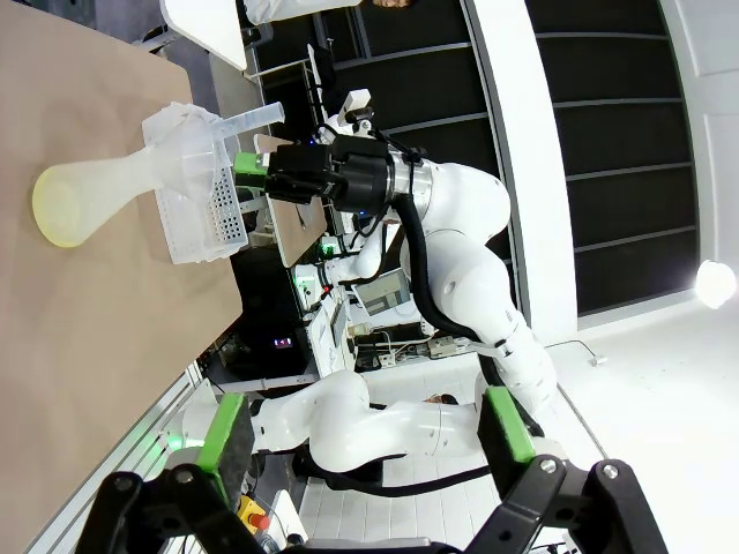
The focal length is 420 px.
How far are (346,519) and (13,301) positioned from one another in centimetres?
302.9

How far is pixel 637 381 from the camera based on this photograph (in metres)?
3.393

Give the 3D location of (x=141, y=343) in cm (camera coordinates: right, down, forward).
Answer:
(-33.1, 8.6, 54.6)

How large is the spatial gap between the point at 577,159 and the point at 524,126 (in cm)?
75.8

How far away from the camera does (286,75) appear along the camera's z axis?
174.58 inches

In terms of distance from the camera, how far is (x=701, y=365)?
125.47 inches

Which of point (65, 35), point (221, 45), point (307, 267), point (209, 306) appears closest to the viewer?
point (65, 35)

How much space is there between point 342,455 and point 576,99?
15.650 feet

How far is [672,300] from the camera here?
446.7 centimetres

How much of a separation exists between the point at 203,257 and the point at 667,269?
562.6 centimetres

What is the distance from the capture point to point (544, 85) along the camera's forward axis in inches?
156.87

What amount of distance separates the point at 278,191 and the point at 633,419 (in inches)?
144.49

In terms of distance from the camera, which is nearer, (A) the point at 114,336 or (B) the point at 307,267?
(A) the point at 114,336

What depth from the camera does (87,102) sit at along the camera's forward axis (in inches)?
18.49

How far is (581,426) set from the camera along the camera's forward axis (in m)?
3.138

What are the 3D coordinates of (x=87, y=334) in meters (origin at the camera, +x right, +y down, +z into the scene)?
(-0.348, 0.062, 0.434)

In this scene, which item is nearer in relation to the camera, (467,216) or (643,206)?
(467,216)

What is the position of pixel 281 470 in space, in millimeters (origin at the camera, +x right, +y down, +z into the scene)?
(-673, 1444, 2981)

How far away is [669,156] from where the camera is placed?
402.5cm

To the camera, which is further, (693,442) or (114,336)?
(693,442)

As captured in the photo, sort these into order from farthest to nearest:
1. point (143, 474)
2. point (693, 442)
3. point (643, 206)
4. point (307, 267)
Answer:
point (643, 206) → point (693, 442) → point (307, 267) → point (143, 474)

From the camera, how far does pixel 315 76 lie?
386.3cm

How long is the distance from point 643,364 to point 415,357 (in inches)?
103.86
